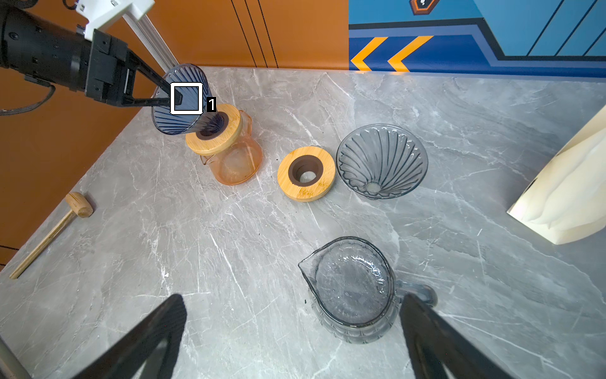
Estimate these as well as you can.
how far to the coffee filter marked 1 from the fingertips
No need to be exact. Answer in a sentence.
From the fingertips, the distance to the coffee filter marked 1 comes to 33 centimetres.
